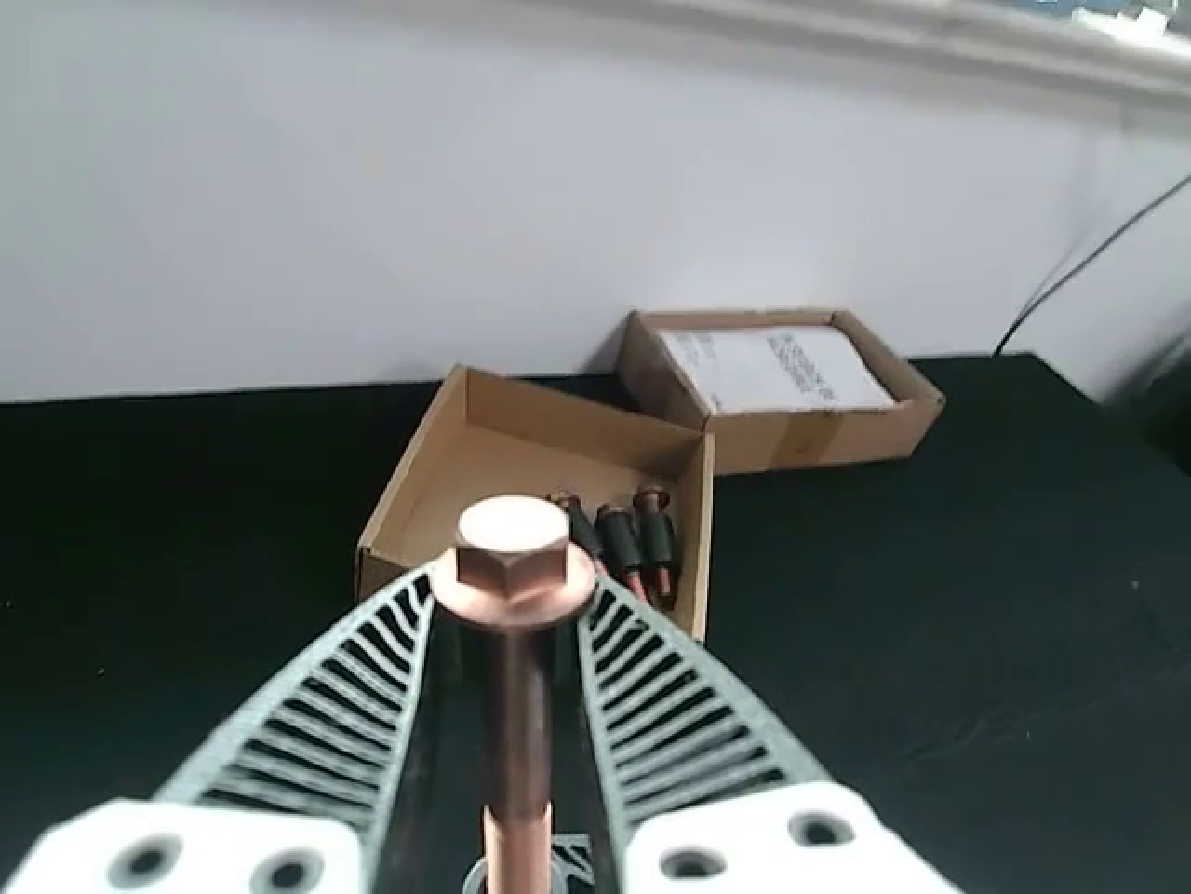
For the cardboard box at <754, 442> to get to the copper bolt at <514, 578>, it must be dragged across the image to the left.
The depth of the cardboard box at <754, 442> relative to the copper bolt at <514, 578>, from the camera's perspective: farther.
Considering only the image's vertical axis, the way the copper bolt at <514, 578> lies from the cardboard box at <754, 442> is down.
